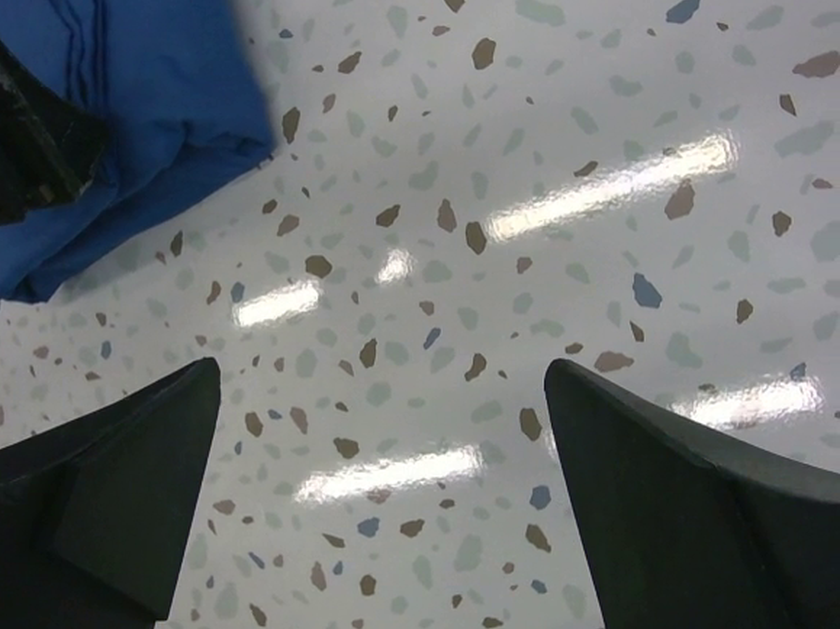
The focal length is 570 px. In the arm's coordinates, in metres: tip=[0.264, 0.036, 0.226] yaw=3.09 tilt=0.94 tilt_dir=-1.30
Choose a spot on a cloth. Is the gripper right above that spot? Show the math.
Cloth: at (125, 28)
Going straight down, the gripper lands at: (527, 332)
Gap right in the image ≈ -0.239 m
Gap up in the image ≈ 0.197 m
Image right, in the arm's axes = (cos(yaw), sin(yaw)) = (cos(3.09), sin(3.09)) = (-0.999, 0.052)
Image up, in the arm's axes = (-sin(yaw), cos(yaw)) = (-0.052, -0.999)
Move = gap right * image right + gap up * image up = -0.239 * (-0.999, 0.052) + 0.197 * (-0.052, -0.999) = (0.229, -0.209) m
Goal = tip + move = (0.264, 0.036) + (0.229, -0.209) = (0.493, -0.173) m
Length of the move = sqrt(0.229^2 + (-0.209)^2) = 0.310 m
Lined up (within 0.02 m)? 0.310 >= 0.02, so no
